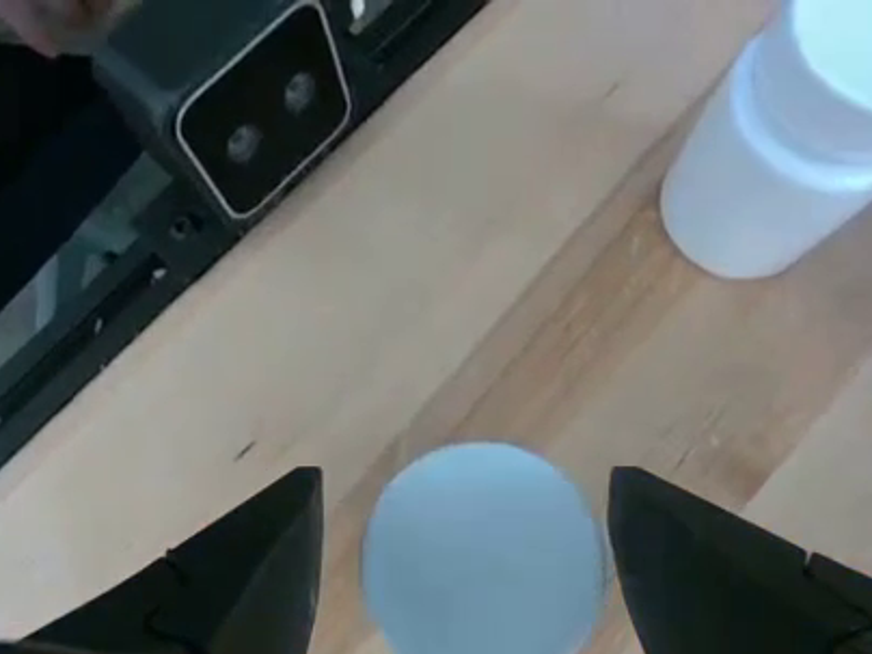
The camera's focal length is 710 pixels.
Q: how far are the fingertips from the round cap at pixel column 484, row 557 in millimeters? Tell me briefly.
Close to 11 mm.

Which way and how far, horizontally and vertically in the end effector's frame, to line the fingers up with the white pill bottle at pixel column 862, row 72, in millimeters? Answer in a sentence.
The gripper should go 63 mm right and 64 mm up.

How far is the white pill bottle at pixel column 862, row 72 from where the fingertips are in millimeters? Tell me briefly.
Close to 95 mm.

